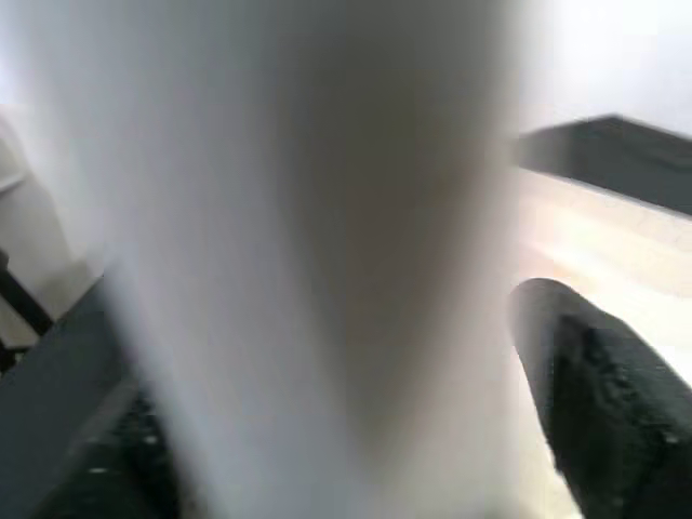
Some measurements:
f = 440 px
[INFO] point <281, 187> depth from viewpoint: 7.6 centimetres.
[INFO] Euclidean distance point <270, 347> to point <163, 316>: 2.0 centimetres.
[INFO] point <293, 394> range from camera: 6.8 centimetres.
